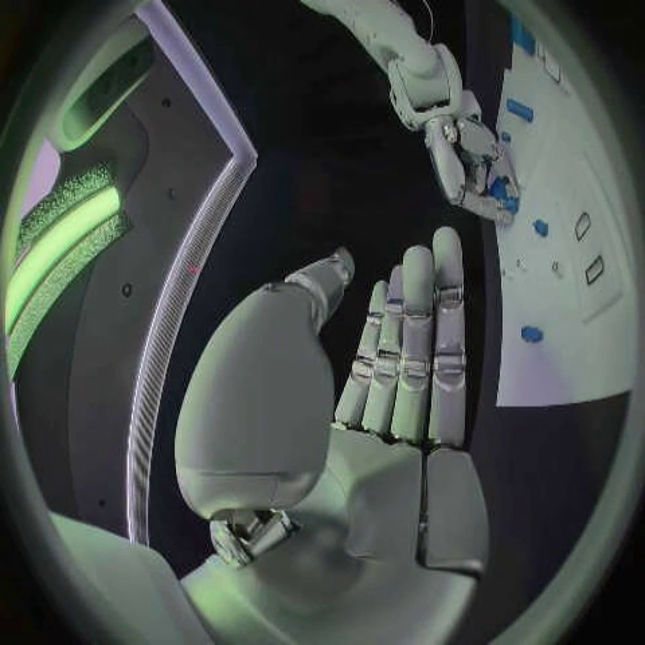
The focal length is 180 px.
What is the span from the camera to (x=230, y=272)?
1.091 m

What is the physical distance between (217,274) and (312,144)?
3.673 feet

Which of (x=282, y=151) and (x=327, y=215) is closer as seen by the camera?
(x=327, y=215)

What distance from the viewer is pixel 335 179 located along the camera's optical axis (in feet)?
3.309

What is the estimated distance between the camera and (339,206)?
93.9 centimetres

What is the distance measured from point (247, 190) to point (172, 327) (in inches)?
45.25

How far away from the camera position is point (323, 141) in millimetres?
1170

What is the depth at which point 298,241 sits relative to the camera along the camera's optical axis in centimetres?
97.6

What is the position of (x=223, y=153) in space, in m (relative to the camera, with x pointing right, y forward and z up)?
(-1.006, 1.326, 1.330)

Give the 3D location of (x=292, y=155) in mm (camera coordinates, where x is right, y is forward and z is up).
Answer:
(-288, 1297, 1152)

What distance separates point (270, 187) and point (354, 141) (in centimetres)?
69.7

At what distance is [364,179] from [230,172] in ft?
4.369

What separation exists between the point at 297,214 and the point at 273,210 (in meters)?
0.237

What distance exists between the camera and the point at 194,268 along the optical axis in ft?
3.583

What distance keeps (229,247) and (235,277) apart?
0.292 metres

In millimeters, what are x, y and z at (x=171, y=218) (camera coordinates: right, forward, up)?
(-1089, 922, 587)

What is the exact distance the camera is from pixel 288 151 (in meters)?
1.347

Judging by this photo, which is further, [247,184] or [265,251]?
[247,184]

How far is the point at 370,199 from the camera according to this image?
2.857 feet

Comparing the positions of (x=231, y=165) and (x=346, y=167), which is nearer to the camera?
(x=346, y=167)

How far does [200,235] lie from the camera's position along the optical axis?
1.144 meters
